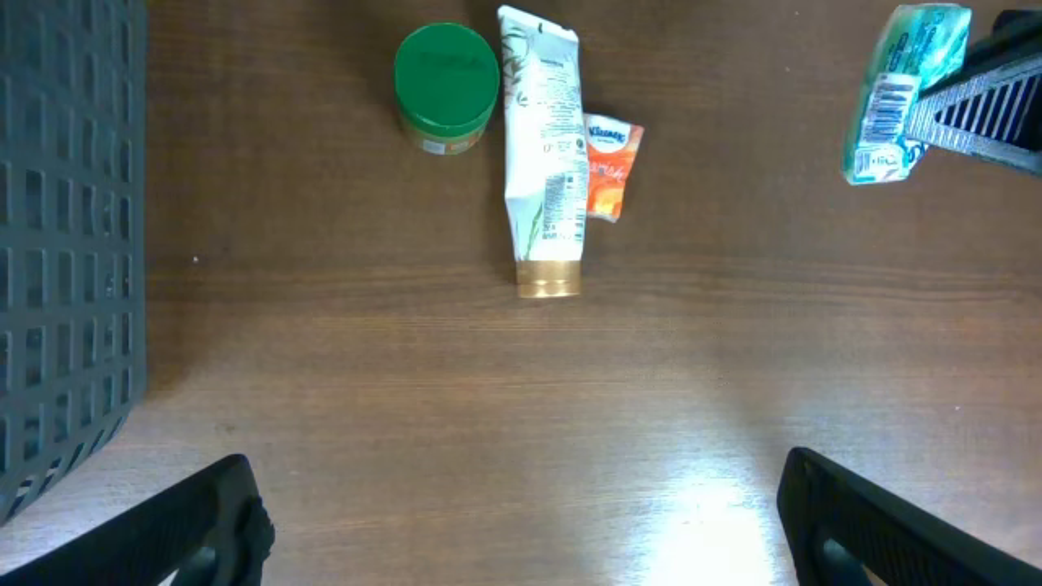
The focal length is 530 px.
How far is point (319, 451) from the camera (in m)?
0.404
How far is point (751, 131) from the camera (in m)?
0.454
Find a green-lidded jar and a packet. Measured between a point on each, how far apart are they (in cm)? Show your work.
Green-lidded jar: at (446, 65), depth: about 32.8 cm
Packet: at (612, 135), depth: about 40.6 cm
Offset across the image: about 11.8 cm
Depth offset = 40.6 - 32.8 = 7.8 cm
Distance = sqrt(offset across the image^2 + depth offset^2) = sqrt(11.8^2 + 7.8^2) = 14.1 cm
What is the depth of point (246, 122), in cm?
38.9
